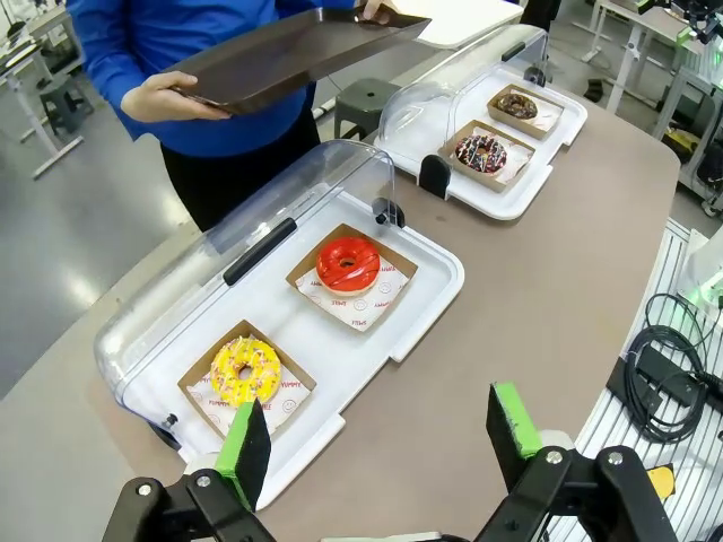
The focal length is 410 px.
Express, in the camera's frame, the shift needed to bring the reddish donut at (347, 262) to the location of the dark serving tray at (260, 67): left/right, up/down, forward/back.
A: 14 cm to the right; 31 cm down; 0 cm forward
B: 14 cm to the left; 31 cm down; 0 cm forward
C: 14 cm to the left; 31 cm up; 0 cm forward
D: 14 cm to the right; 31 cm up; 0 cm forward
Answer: C
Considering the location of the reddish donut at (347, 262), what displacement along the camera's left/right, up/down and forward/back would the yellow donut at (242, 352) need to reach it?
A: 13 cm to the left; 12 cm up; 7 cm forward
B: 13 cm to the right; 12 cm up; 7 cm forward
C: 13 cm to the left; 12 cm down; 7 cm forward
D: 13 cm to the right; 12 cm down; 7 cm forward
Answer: B
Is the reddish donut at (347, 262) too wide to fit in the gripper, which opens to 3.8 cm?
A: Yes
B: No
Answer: A
